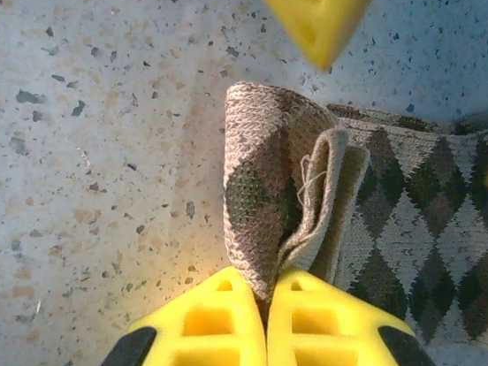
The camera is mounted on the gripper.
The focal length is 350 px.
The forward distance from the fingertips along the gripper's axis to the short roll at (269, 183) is 0.7 cm.
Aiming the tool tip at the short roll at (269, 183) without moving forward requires 0.1 cm to the right and 2.9 cm up.
